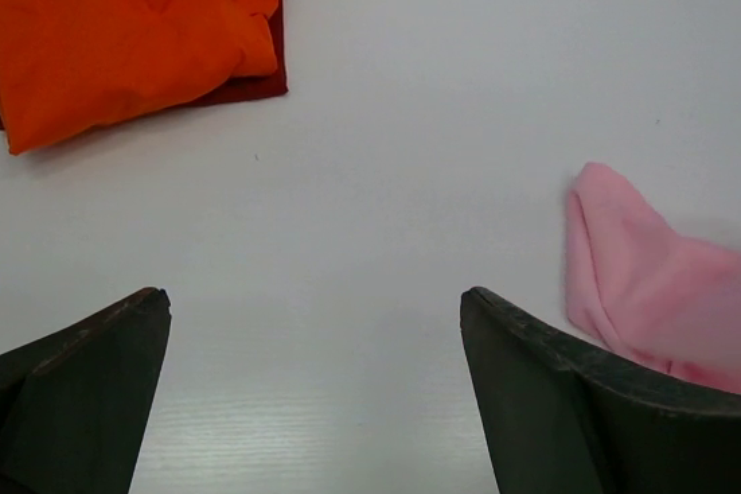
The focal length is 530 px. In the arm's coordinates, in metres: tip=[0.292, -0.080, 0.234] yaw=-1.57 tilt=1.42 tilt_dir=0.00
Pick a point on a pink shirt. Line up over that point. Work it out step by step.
Pink shirt: at (655, 292)
Where the gripper would land: (312, 437)
Gap right in the picture ≈ 0.256 m
Gap up in the picture ≈ 0.102 m
Picture right, in the arm's axes = (cos(yaw), sin(yaw)) = (cos(-1.57), sin(-1.57)) = (0.001, -1.000)
Picture up, in the arm's axes = (-sin(yaw), cos(yaw)) = (1.000, 0.001)
Move = gap right × picture right + gap up × picture up = 0.256 × (0.001, -1.000) + 0.102 × (1.000, 0.001) = (0.102, -0.256) m
New position = tip + move = (0.292, -0.080) + (0.102, -0.256) = (0.394, -0.336) m
Distance to move = √(0.102² + (-0.256)²) = 0.276 m
Lined up before moving (within 0.02 m)? 0.276 ≥ 0.02, so no
